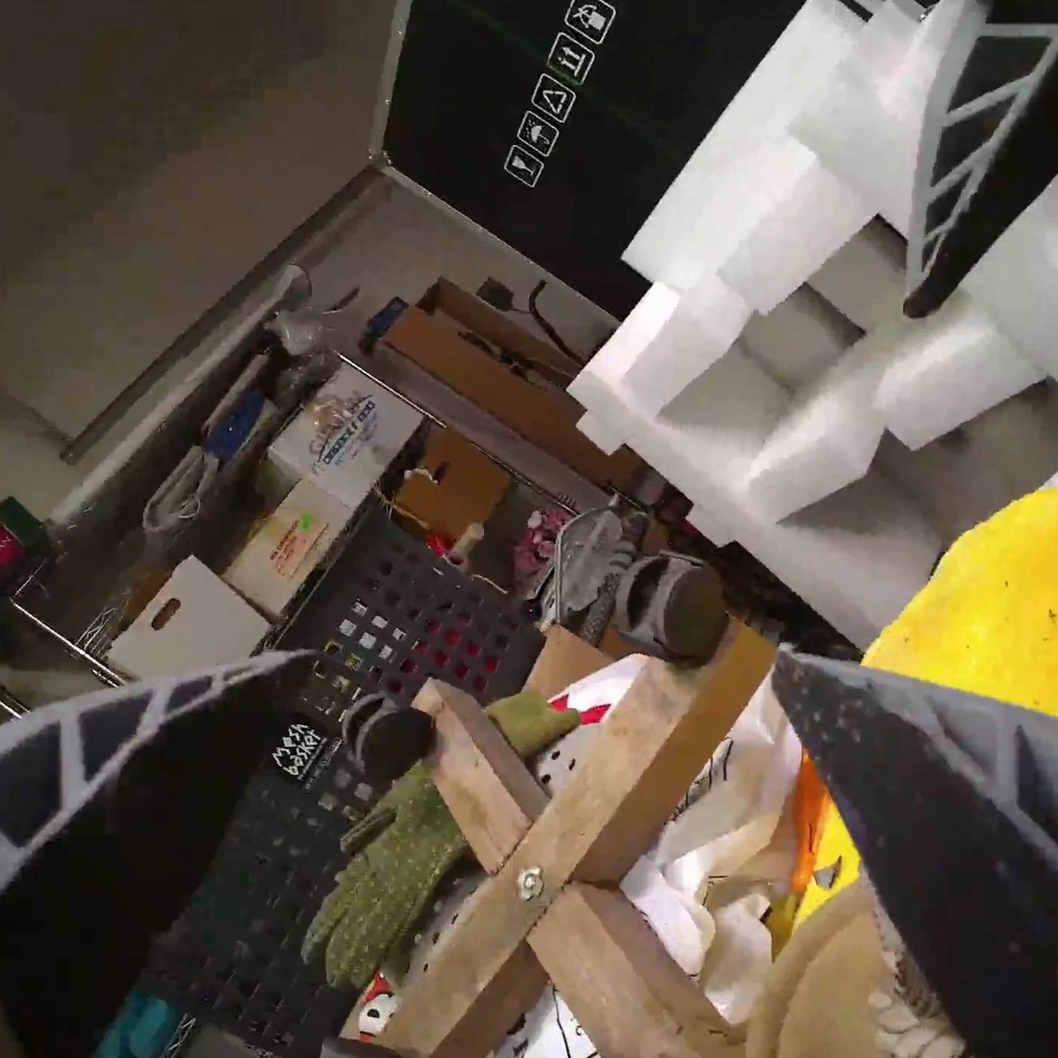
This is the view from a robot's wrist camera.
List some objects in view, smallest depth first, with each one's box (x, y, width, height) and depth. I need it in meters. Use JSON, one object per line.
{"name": "green glove", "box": [302, 692, 277, 297], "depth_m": 0.457}
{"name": "brown cardboard box", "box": [525, 625, 87, 74], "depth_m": 0.747}
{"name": "white cardboard box", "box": [108, 558, 161, 121], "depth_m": 1.855}
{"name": "gray shoe", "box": [544, 506, 102, 137], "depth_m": 1.910}
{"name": "white cardboard box", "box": [223, 479, 130, 141], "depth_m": 2.089}
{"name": "white cardboard box", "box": [261, 364, 162, 146], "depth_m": 2.244}
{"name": "brown cardboard box", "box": [395, 428, 116, 115], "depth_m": 2.291}
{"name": "brown cardboard box", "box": [381, 280, 263, 209], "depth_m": 2.878}

